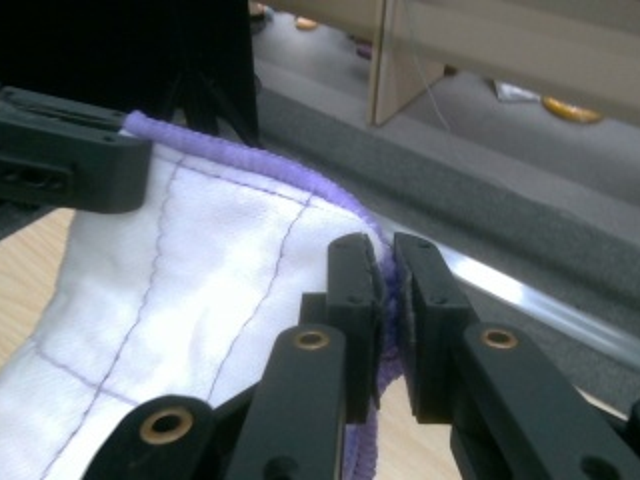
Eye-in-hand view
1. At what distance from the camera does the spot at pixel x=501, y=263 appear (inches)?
49.6 inches
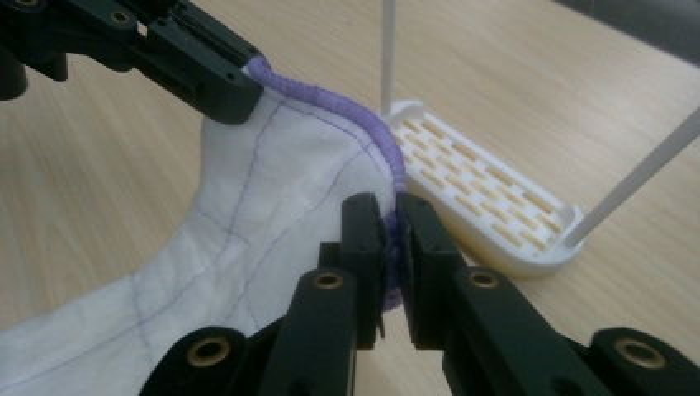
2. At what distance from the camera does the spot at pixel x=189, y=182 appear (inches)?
11.0 inches
